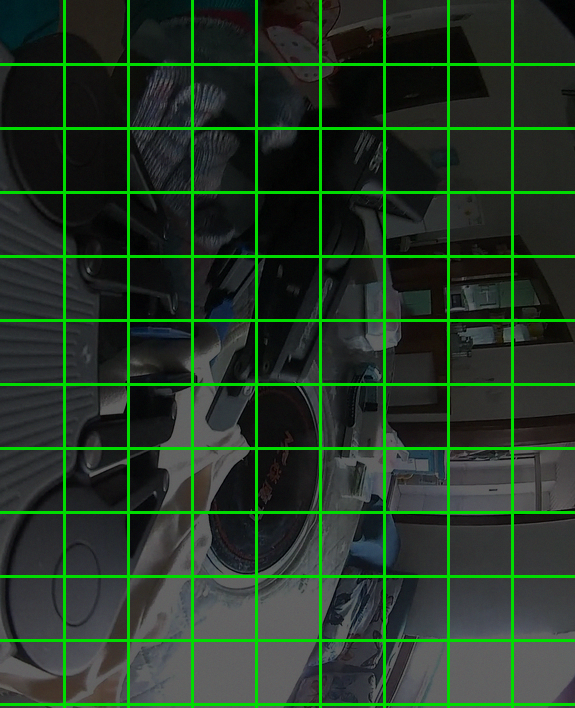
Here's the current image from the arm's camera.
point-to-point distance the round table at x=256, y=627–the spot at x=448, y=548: 1.95 meters
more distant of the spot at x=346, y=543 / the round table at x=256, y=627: the spot at x=346, y=543
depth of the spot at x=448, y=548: 1.57 meters
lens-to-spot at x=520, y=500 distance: 2.93 meters
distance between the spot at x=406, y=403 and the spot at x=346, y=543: 2.25 meters
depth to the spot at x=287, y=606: 0.34 meters
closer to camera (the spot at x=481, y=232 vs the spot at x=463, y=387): the spot at x=463, y=387
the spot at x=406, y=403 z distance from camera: 2.54 meters
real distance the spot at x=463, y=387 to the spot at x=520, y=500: 2.30 meters
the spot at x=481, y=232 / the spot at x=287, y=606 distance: 4.89 meters
